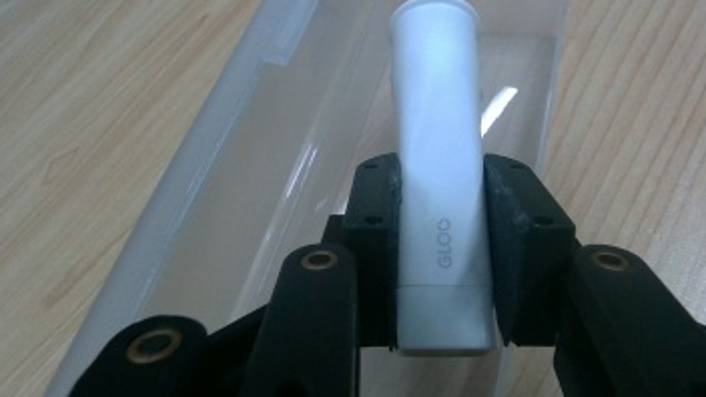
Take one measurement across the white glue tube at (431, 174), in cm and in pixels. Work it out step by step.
Real size ~ 1.8 cm
Opposite edges: (402, 175), (483, 173)
Size in pixels = sqrt((483 - 402)**2 + (175 - 173)**2) = 81 px
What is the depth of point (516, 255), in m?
0.07
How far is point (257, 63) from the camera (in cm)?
7.3
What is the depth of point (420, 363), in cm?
12.7
